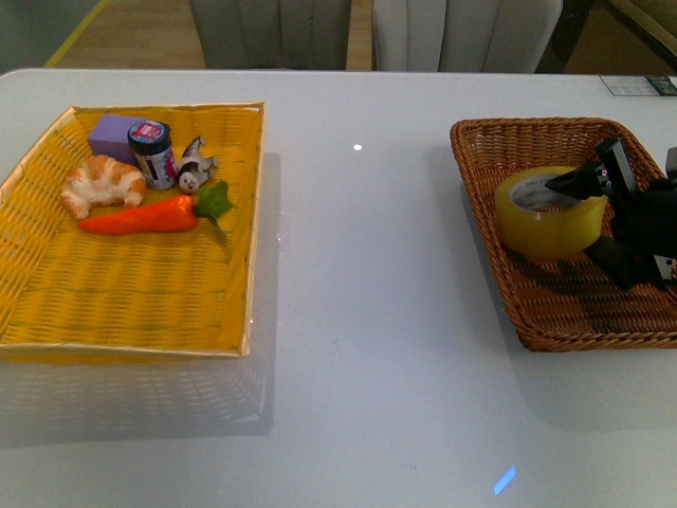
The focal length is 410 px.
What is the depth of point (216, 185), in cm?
54.0
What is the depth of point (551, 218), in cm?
42.7
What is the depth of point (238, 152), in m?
0.61
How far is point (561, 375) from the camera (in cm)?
42.8
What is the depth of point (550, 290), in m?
0.47
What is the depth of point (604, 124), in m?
0.59
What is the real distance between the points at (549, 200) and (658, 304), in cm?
16.5
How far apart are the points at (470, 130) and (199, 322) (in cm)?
43.6
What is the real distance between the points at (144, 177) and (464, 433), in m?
0.49
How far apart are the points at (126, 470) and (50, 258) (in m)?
0.27
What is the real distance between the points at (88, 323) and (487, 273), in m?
0.43
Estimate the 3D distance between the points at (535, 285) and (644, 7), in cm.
138.6
